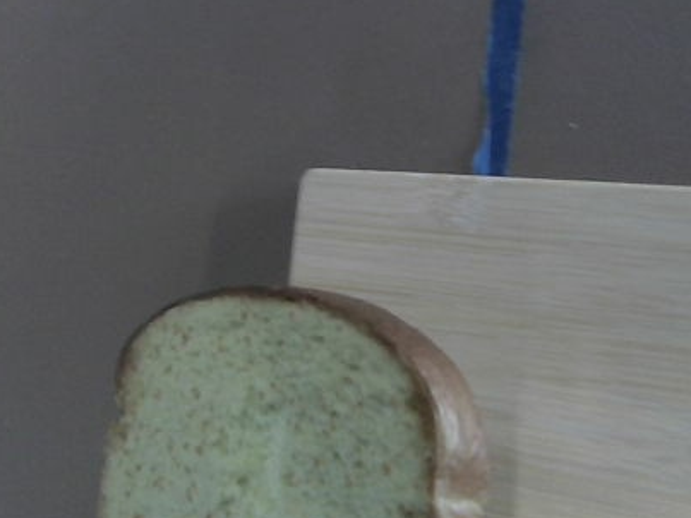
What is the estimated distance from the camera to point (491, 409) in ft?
0.694

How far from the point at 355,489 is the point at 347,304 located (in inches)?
1.46

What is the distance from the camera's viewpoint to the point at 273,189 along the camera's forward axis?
0.267 metres

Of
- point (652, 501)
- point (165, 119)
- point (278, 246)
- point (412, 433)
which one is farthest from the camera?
point (165, 119)

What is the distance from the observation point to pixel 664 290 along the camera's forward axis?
20.3cm

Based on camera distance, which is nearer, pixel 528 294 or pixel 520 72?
pixel 528 294

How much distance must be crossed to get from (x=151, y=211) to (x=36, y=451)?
0.097m

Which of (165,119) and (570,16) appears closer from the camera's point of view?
(570,16)

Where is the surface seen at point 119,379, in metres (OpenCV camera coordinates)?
(-0.054, 0.028, 0.191)

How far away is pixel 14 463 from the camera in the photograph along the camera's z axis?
0.299 metres

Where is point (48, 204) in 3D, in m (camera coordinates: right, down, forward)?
(-0.113, -0.021, 0.304)

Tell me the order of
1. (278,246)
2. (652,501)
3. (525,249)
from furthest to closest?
(278,246) > (525,249) > (652,501)

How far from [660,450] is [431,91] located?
0.123m

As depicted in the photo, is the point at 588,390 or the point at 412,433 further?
the point at 588,390

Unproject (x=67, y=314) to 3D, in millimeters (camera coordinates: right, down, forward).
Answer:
(-102, 20, 296)

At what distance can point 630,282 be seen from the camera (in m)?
0.206

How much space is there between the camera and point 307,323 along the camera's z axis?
6.56 inches

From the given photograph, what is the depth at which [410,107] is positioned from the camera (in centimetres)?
25.0

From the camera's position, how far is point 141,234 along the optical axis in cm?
28.6

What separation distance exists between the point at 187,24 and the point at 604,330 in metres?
0.182

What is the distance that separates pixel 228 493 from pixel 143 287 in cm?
12.6

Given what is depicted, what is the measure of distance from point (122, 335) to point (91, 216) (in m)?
0.046

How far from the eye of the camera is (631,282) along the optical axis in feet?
0.675
